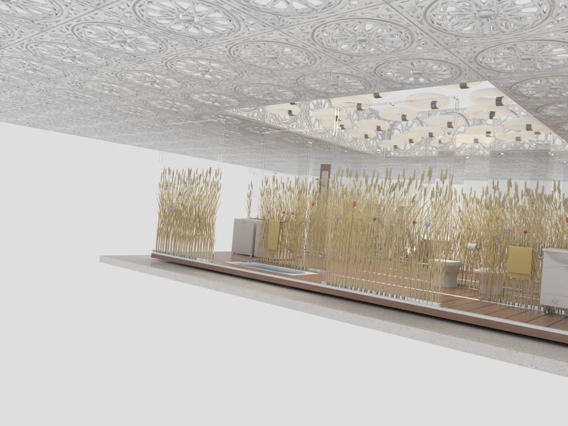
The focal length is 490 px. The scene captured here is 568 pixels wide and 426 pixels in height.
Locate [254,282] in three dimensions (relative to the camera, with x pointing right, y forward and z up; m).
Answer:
(-0.49, 8.06, -1.13)

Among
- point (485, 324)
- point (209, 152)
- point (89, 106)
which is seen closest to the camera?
point (485, 324)

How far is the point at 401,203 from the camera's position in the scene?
6.44 meters

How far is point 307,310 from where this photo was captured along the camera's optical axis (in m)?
6.50

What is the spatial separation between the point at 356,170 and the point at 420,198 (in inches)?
41.1

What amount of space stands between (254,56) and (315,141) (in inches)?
134

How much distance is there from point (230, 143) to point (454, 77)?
8398 mm

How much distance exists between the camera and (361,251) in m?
6.79

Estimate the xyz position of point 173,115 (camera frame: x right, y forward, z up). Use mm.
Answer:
(-2246, 9984, 1976)

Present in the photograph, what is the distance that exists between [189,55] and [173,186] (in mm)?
4084

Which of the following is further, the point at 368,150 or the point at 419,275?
the point at 368,150

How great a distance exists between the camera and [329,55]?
5.51m

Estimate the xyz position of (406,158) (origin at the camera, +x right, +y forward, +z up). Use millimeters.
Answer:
(1606, 6428, 714)

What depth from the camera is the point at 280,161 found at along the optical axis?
954 cm

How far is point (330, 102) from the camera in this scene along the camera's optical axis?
11.7m

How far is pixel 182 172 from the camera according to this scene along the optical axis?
31.2ft

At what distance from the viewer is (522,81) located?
5871 millimetres

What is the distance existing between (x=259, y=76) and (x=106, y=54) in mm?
1954

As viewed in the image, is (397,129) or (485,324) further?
(397,129)

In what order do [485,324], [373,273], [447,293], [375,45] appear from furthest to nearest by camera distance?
[447,293] → [373,273] → [485,324] → [375,45]

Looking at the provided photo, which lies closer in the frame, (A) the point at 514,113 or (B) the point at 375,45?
(B) the point at 375,45

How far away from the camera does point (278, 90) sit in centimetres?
728

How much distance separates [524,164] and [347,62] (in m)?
2.91
